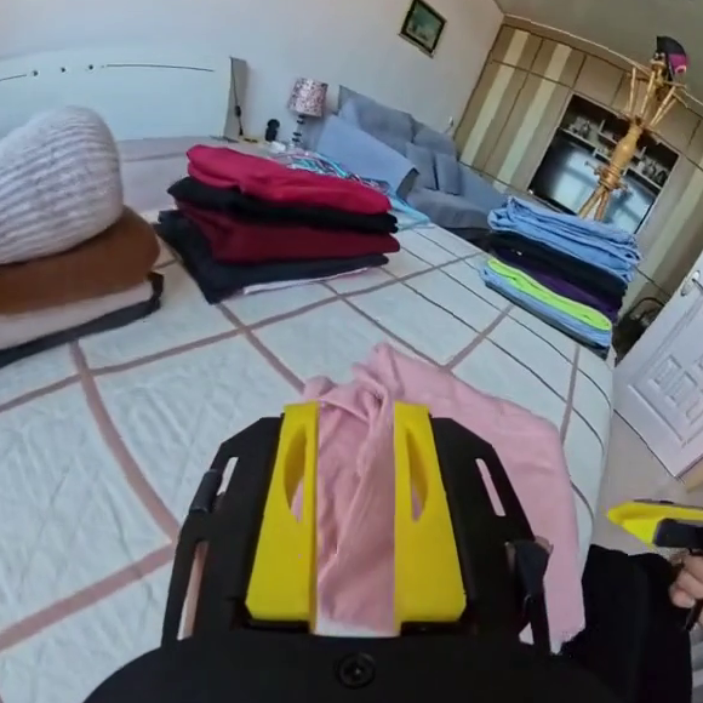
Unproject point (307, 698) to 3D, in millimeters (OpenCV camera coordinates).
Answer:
(-6, 52, 34)

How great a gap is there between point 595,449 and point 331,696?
62.7 cm

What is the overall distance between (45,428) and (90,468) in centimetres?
7.0

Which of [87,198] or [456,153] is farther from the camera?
[456,153]

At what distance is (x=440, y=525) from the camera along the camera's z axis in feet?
0.24

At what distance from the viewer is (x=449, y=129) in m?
3.61

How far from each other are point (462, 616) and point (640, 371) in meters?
2.82

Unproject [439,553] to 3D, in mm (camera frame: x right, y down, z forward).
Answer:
(20, 45, 66)

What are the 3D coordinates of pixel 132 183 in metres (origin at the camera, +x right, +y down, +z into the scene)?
(-0.650, -0.541, 0.856)

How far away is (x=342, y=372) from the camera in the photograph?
1.353 feet

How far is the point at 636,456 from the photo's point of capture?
6.042 feet

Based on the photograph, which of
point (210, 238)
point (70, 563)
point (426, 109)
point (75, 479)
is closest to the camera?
point (70, 563)

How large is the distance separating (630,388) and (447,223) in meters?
1.98

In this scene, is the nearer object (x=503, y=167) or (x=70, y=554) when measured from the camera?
(x=70, y=554)

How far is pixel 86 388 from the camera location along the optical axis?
27.9 cm

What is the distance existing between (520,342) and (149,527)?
2.337 feet

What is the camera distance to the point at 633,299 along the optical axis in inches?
117.64

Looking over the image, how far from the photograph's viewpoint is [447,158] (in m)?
3.33

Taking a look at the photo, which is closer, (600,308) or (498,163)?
(600,308)

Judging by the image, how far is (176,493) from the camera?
234 millimetres

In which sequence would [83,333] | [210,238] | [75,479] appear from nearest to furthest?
[75,479] < [83,333] < [210,238]

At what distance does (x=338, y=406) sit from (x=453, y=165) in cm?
391.0

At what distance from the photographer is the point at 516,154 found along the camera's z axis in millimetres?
3490
